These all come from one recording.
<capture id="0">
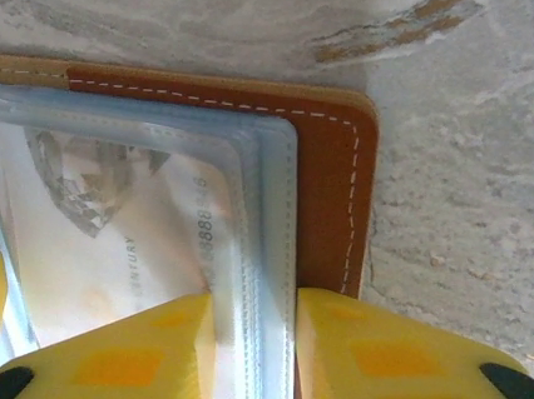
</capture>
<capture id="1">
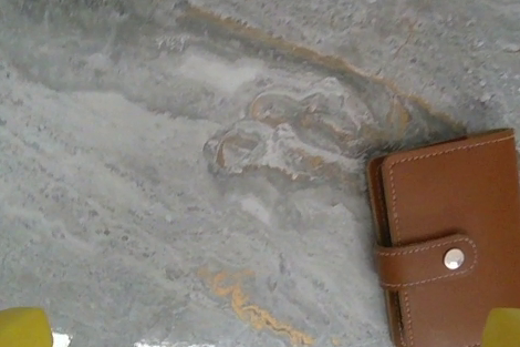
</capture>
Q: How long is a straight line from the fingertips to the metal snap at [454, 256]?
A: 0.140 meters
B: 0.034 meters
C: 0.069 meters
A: A: 0.140 meters
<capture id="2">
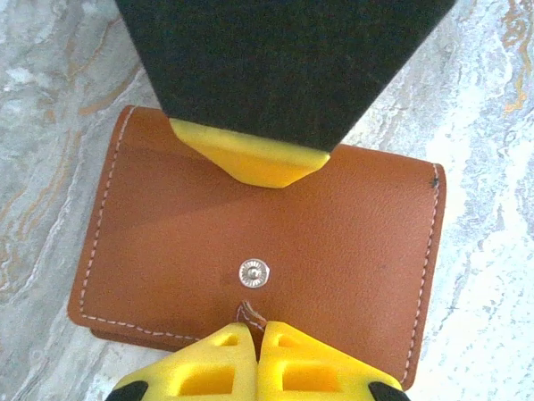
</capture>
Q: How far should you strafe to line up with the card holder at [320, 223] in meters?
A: right by 0.019 meters
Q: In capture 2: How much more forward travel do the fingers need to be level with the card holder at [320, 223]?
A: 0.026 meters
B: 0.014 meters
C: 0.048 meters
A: A: 0.026 meters
